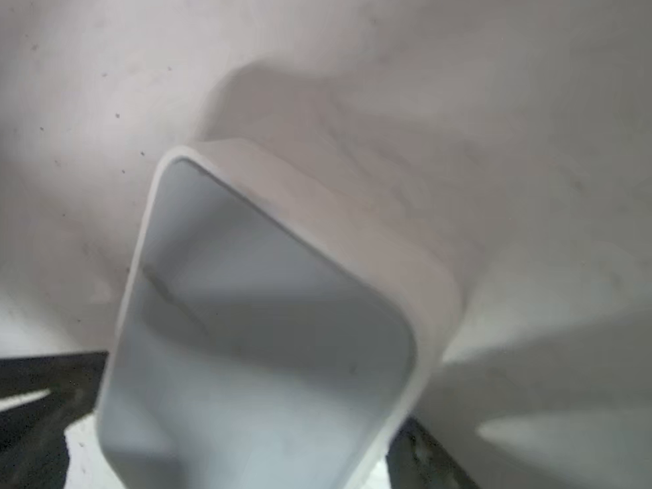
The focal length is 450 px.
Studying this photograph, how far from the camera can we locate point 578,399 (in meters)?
0.09

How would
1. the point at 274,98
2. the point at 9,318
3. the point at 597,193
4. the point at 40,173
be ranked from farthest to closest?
the point at 9,318
the point at 40,173
the point at 274,98
the point at 597,193

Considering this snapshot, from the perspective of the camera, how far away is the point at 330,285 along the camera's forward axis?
0.277 feet

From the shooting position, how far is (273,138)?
4.21 inches

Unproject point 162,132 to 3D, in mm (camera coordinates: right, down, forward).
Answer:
(-48, -31, 123)

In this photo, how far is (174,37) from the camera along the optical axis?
113mm

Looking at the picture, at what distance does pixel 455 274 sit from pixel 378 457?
0.04m

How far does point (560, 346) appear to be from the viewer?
0.09 meters

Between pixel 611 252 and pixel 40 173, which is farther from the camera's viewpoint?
pixel 40 173

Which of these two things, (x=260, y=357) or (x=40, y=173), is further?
(x=40, y=173)

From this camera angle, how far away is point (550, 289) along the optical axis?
0.09 m

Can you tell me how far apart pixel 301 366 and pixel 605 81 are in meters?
0.07

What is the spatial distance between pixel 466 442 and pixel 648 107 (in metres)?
0.07

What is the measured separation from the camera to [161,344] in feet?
0.36

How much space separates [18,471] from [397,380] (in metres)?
0.07

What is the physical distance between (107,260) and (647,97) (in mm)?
149

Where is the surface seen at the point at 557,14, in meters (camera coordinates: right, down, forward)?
(0.036, -0.035, 0.078)

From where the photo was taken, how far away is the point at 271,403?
9.7 cm

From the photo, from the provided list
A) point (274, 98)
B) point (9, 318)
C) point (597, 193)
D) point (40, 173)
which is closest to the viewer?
point (597, 193)

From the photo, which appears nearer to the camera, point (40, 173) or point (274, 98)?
point (274, 98)

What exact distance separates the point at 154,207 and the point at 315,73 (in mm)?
47

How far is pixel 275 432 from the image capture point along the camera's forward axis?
9.9 centimetres

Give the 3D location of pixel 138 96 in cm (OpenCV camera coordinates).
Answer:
(-5.7, -4.2, 12.4)
